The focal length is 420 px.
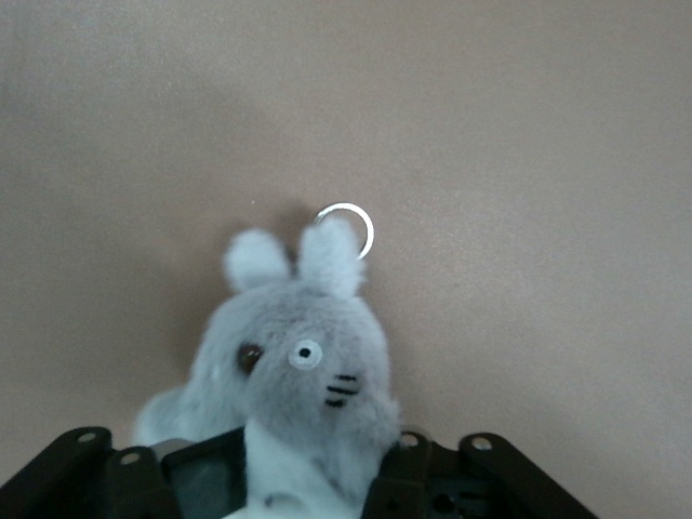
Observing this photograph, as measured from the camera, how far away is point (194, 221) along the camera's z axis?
6.08 inches

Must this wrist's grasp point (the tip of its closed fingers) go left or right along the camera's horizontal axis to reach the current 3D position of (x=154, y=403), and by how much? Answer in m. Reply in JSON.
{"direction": "left", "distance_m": 0.060}

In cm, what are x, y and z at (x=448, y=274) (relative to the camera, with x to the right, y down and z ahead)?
(4.0, 0.4, 17.0)

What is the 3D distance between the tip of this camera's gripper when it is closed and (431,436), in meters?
0.05

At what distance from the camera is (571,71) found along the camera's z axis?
6.34 inches

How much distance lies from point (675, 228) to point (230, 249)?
0.613 feet

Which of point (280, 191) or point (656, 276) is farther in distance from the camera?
point (656, 276)

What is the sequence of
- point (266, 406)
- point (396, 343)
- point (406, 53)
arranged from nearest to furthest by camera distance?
point (266, 406), point (406, 53), point (396, 343)

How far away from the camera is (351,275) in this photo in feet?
0.48

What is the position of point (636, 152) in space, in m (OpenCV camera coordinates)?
(0.118, -0.046, 0.171)

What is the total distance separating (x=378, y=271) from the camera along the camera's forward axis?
167 mm

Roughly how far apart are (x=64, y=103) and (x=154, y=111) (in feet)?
0.10

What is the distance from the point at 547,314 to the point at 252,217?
130 millimetres

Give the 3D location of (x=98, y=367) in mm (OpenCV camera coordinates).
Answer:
(-97, 40, 160)

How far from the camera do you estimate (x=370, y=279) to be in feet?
0.55

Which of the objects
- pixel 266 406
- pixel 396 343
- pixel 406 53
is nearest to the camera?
pixel 266 406

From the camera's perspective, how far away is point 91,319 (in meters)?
0.16

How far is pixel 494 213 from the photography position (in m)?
0.17

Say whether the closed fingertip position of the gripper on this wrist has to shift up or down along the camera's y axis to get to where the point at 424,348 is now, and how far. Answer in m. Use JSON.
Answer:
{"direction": "up", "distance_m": 0.027}

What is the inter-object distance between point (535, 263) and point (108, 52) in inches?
7.00

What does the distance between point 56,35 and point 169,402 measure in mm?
128

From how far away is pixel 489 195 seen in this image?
166 millimetres

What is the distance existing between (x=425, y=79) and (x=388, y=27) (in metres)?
0.02

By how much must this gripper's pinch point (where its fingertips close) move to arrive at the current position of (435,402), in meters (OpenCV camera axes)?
(0.047, -0.002, 0.017)

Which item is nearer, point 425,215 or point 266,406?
point 266,406

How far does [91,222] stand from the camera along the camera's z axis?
0.492 feet

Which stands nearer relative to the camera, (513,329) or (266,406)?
(266,406)
